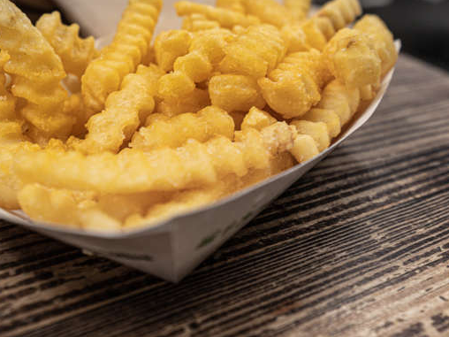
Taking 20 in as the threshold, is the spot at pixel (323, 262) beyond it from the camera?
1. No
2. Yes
1.
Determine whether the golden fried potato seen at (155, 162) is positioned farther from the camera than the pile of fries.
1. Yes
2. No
2.
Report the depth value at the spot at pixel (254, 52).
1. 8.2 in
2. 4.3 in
1.
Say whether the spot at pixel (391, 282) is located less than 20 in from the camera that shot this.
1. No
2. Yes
2.
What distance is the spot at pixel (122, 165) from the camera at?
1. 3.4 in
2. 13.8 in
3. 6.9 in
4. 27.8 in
3.
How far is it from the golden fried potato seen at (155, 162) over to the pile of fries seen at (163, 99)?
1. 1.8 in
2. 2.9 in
1.
